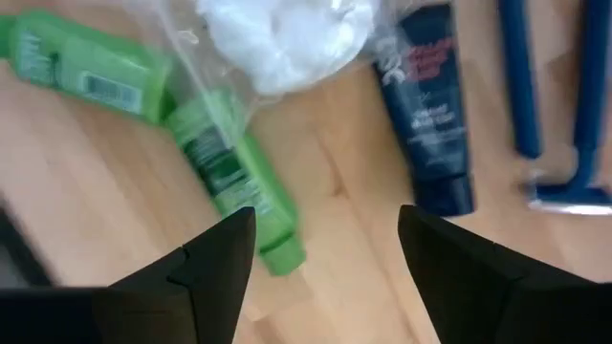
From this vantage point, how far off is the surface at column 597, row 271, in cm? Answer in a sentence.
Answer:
The distance from the camera to the surface at column 597, row 271 is 16.9 centimeters.
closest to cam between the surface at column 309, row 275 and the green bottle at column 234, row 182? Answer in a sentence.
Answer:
For the surface at column 309, row 275 versus the green bottle at column 234, row 182, closer to the camera is the green bottle at column 234, row 182.
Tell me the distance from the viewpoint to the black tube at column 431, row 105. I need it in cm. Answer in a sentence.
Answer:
The black tube at column 431, row 105 appears at a camera distance of 14.7 centimeters.
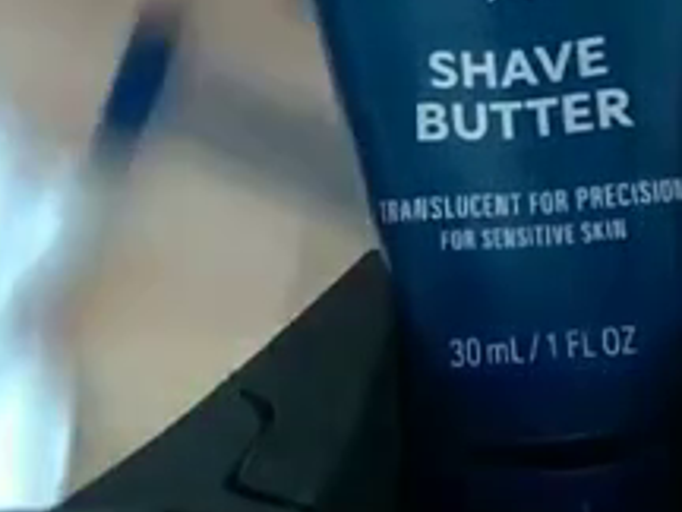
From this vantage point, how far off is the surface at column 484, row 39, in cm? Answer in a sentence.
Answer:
The distance from the camera to the surface at column 484, row 39 is 7.3 centimeters.
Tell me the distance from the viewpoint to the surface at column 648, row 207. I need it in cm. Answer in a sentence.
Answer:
The surface at column 648, row 207 appears at a camera distance of 7.7 centimeters.
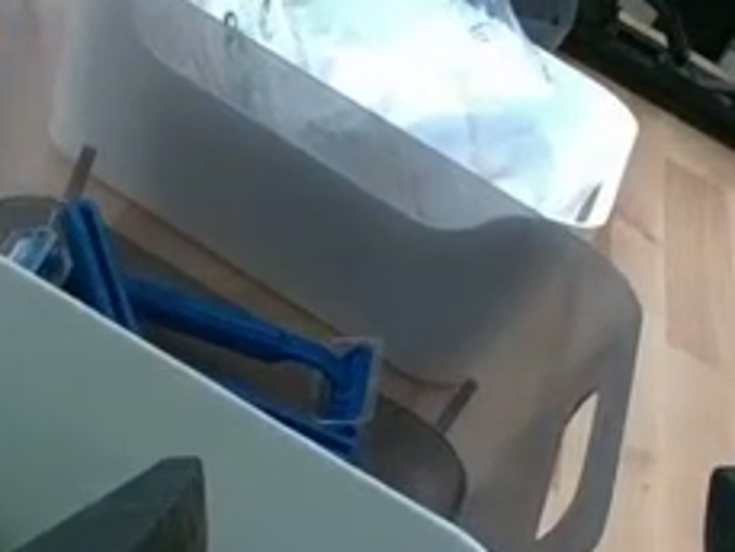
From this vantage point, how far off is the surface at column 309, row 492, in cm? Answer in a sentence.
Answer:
The distance from the camera to the surface at column 309, row 492 is 20.2 centimeters.
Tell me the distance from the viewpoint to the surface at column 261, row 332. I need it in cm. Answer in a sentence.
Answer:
The surface at column 261, row 332 appears at a camera distance of 30.9 centimeters.
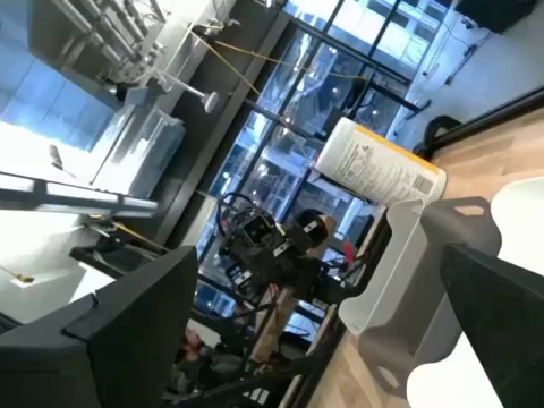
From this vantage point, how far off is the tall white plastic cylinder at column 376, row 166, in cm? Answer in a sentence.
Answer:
The distance from the camera to the tall white plastic cylinder at column 376, row 166 is 61.7 centimeters.
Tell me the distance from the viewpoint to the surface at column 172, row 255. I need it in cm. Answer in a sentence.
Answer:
The surface at column 172, row 255 appears at a camera distance of 9.8 centimeters.
